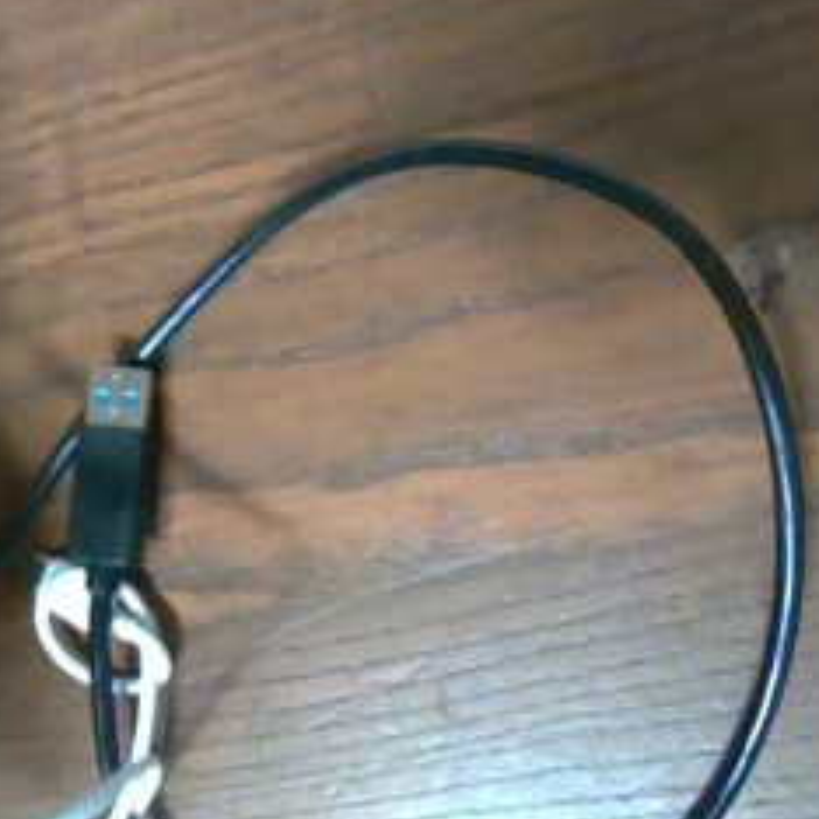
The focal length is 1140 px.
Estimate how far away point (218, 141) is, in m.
0.229
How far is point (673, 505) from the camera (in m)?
0.205
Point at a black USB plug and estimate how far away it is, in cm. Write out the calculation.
Location: (113, 491)
Edge pixels: (112, 369), (112, 568)
Span in the image = 568 - 369 = 199 px
Actual span ≈ 4.0 cm
Distance from the camera = focal length × actual span / span in the image = 1140 × 4.0 / 199 = 22.9 cm
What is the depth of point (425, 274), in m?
0.218
